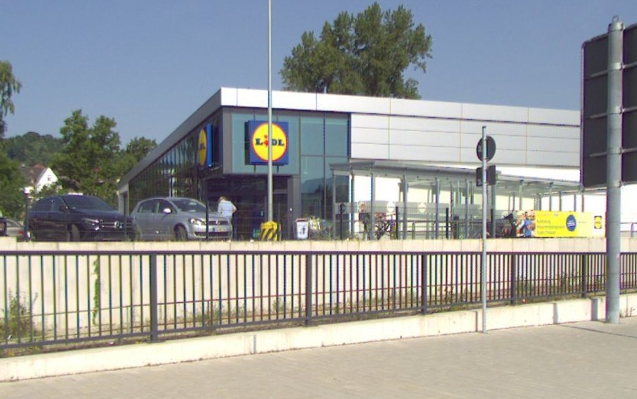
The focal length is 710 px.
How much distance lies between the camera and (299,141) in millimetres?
34392

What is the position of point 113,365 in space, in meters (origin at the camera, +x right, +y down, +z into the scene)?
(-2.31, 1.79, 7.66)

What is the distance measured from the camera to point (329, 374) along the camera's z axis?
25.2 ft

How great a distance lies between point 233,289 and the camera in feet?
64.5

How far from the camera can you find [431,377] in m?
7.76

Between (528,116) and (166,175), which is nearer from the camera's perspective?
(528,116)

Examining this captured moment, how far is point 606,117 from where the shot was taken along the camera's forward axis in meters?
15.0

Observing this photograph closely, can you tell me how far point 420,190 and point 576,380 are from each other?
96.3ft

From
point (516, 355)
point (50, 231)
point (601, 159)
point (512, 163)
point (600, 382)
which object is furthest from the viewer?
point (512, 163)

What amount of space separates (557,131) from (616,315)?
27791 mm

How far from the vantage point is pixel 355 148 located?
35375 millimetres

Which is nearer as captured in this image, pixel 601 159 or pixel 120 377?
pixel 120 377

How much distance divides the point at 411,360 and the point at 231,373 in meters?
2.38

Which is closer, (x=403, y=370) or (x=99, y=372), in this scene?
(x=99, y=372)

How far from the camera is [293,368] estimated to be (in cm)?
797

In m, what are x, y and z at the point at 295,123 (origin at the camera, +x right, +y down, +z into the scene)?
(-1.15, -3.43, 34.25)

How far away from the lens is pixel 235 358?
850 cm

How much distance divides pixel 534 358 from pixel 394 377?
2563 mm

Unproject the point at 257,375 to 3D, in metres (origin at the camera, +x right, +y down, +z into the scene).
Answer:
(-0.67, 1.83, 7.51)

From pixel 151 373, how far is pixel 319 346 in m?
2.76

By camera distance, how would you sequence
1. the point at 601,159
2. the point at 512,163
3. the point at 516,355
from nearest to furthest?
1. the point at 516,355
2. the point at 601,159
3. the point at 512,163

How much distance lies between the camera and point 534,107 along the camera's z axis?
131 ft

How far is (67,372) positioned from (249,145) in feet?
85.5
